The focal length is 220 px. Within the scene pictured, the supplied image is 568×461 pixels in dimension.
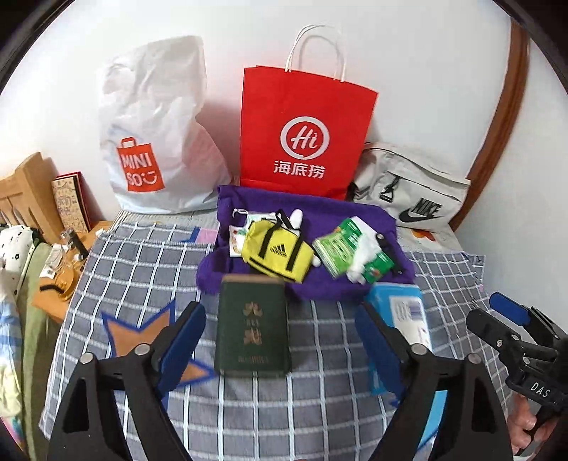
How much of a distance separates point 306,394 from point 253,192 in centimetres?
36.3

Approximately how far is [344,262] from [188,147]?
307 mm

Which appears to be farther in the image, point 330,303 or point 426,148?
point 426,148

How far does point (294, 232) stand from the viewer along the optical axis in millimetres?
351

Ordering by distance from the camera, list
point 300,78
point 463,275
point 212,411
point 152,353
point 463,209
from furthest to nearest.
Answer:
1. point 463,209
2. point 463,275
3. point 300,78
4. point 212,411
5. point 152,353

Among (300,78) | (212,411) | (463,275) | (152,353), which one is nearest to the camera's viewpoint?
(152,353)

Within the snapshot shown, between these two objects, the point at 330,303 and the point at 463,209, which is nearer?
the point at 330,303

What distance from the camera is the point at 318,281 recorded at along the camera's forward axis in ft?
1.124

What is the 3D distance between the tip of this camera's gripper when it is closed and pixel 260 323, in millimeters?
111

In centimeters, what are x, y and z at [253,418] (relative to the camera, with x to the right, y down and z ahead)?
(-3.2, 20.7, 20.1)

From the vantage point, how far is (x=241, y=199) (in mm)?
417

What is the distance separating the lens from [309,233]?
1.352 feet

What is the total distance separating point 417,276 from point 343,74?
0.453 metres

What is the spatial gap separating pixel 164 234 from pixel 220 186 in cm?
13.6

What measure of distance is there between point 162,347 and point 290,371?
0.734ft

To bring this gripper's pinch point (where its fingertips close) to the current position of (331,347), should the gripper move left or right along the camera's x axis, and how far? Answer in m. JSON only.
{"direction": "right", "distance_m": 0.072}

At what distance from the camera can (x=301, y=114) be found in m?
0.315

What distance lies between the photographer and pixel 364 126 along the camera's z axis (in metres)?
0.327

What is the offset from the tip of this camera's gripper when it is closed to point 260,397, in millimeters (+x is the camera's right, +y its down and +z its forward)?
(-24, 151, 92)

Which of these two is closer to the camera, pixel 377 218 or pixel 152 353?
pixel 152 353

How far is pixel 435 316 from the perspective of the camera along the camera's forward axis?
31.8 centimetres

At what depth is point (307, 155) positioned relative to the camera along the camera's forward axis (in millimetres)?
374

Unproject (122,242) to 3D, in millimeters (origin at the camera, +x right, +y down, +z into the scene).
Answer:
(-292, -8, 327)

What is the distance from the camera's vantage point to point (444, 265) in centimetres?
41.9

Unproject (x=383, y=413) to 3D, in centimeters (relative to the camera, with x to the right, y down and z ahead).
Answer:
(14.3, 23.1, 21.1)

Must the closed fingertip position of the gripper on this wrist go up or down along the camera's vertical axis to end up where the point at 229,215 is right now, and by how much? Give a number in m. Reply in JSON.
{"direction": "up", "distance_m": 0.089}

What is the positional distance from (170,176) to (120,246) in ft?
0.537
